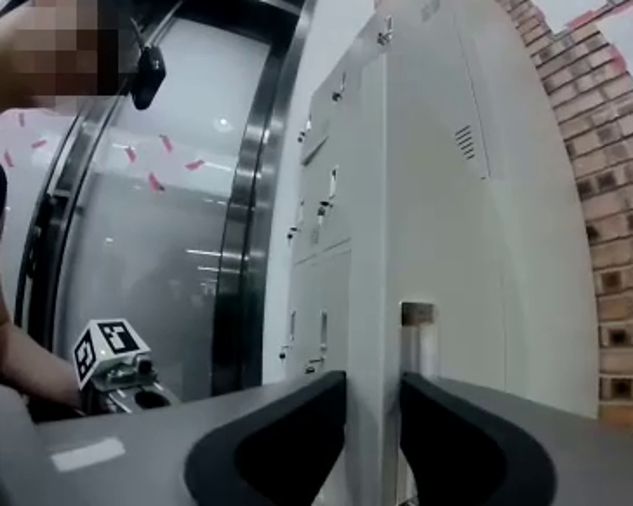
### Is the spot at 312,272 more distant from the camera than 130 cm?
no

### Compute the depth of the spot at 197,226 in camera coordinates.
roughly 114.2 cm

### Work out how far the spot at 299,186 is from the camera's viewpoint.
roughly 110.0 cm

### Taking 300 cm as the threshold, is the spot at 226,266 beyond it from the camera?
no

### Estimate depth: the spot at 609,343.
roughly 32.9 cm

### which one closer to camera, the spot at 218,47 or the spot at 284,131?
the spot at 284,131

